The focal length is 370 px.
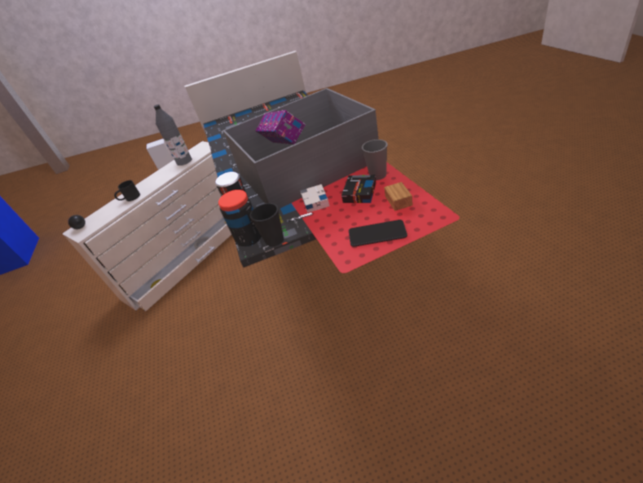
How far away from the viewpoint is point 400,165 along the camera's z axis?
244.1cm

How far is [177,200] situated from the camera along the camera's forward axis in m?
1.94

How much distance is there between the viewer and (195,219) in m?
2.06

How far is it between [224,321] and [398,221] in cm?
111.3

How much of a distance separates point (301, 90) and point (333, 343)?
3.995ft

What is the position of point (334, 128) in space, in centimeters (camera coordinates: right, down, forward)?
(3.8, -32.6, 107.2)

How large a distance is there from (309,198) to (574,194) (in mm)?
1577

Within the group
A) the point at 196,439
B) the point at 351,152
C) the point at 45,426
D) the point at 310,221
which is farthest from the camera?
the point at 45,426

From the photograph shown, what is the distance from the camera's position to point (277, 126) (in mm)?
1056

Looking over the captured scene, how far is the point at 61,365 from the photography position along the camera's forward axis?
1754 millimetres

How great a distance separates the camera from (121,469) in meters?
1.33

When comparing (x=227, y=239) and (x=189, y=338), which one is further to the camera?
(x=227, y=239)

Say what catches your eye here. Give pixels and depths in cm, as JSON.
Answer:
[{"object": "jar", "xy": [239, 217], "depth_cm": 95.0}, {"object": "cup", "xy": [376, 157], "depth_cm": 107.2}, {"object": "box", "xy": [280, 127], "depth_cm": 106.1}]

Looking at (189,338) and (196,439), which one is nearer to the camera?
(196,439)

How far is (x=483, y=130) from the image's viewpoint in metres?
2.55

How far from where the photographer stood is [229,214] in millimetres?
941

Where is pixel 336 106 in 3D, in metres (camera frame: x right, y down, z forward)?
(0.055, -0.475, 1.306)

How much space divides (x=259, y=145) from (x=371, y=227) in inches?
22.52
